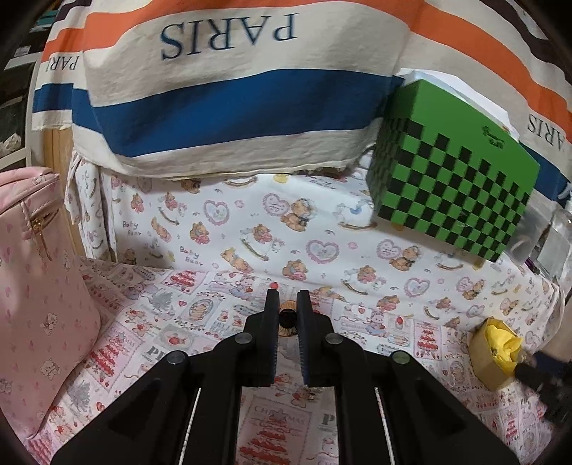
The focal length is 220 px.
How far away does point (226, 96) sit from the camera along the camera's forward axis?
0.159 m

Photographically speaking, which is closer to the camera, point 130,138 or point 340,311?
point 130,138

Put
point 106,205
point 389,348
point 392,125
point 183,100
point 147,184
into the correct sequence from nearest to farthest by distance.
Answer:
point 183,100 < point 392,125 < point 389,348 < point 147,184 < point 106,205

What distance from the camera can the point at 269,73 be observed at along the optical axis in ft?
0.488

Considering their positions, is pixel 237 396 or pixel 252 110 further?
pixel 252 110

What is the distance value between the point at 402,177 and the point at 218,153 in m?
0.170

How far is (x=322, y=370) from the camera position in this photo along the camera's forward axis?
0.063 metres

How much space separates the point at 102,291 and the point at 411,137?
37.6 cm

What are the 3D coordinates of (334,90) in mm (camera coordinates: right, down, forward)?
(46, -137, 166)

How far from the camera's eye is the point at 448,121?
0.123 m

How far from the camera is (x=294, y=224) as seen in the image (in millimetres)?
237

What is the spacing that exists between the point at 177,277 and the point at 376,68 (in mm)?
356

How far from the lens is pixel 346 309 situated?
0.259 m

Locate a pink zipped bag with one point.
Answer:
(39, 279)

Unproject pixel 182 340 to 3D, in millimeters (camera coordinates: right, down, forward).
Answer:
(-104, 104, 190)

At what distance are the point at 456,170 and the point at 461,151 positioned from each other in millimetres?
18

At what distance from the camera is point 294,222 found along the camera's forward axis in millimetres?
235

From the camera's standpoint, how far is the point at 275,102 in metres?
0.164
